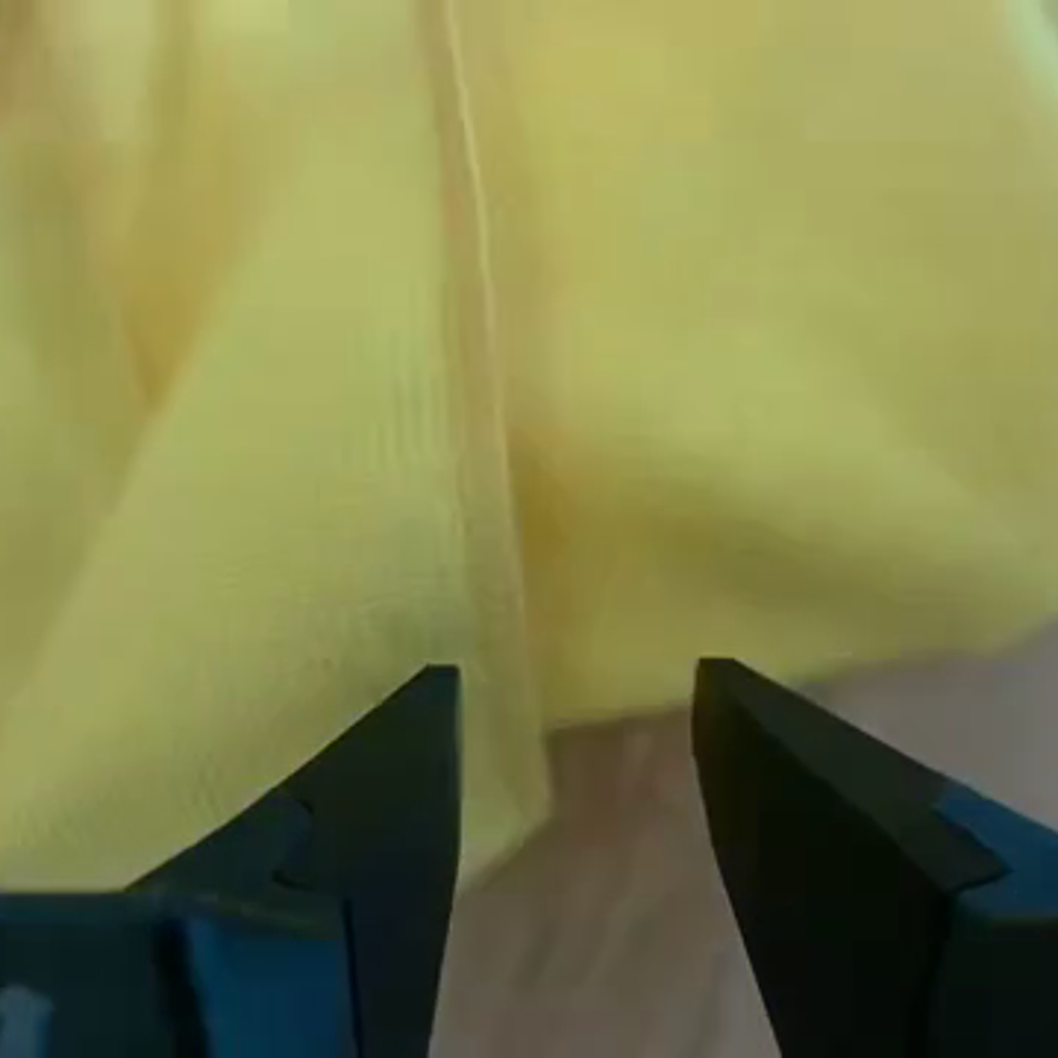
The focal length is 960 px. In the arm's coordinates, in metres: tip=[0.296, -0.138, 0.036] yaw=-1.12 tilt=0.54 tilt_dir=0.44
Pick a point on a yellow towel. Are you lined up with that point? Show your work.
Yellow towel: at (565, 342)
Spot straight below the gripper: (556, 709)
Error right in the image ≈ 0.000 m
Error up in the image ≈ 0.047 m
Image right, in the arm's axes = (cos(yaw), sin(yaw)) = (cos(-1.12), sin(-1.12)) = (0.436, -0.900)
Image up, in the arm's axes = (-sin(yaw), cos(yaw)) = (0.900, 0.436)
Move = error right × image right + error up × image up = 0.000 × (0.436, -0.900) + 0.047 × (0.900, 0.436) = (0.042, 0.020) m
New position = tip + move = (0.296, -0.138) + (0.042, 0.020) = (0.338, -0.118) m
Length of the move = √(0.042² + 0.020²) = 0.047 m
Lined up (within 0.02 m)? 0.047 ≥ 0.02, so no
